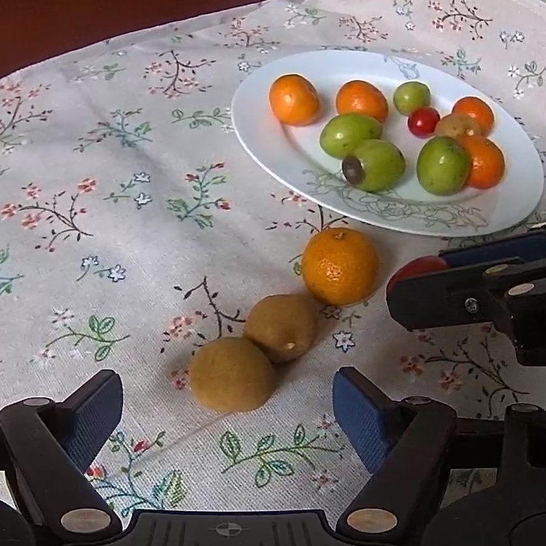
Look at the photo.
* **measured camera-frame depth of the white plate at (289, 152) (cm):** 27
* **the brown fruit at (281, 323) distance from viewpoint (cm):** 18
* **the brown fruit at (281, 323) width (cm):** 3
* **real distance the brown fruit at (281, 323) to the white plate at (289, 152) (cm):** 12
